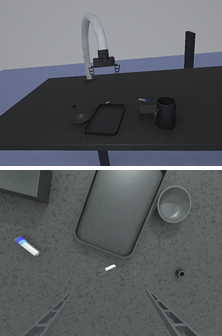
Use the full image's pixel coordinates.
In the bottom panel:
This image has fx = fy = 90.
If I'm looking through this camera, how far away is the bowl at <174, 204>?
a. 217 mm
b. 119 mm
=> a
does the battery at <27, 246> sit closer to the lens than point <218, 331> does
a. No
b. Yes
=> b
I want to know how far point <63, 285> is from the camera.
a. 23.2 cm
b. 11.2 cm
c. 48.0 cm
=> a
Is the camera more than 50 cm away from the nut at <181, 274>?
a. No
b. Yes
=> a
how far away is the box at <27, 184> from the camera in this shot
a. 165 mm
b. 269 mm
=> a
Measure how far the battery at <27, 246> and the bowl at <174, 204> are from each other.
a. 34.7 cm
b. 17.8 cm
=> a
